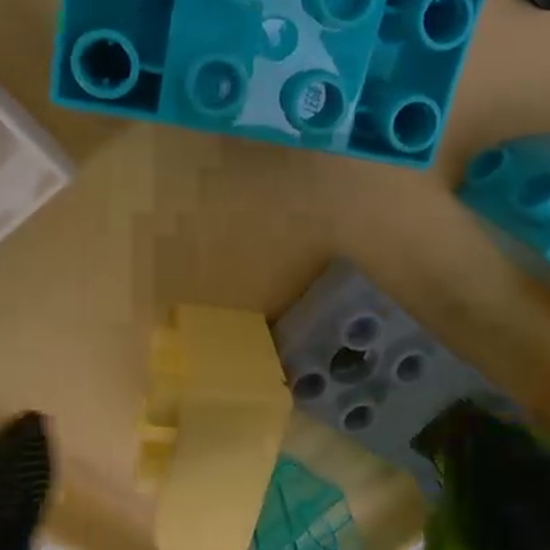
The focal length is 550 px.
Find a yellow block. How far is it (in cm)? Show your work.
Location: (219, 402)
Edges: (141, 431), (278, 448)
Size in pixels = sqrt((278 - 141)^2 + (448 - 431)^2) = 138 px
Physical size ≈ 2.7 cm
Depth = focal length * physical size / size in pixels = 550 * 2.7 / 138 = 10.8 cm
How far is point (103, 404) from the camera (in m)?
0.131
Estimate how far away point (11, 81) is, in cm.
10.2
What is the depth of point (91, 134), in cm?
10.7
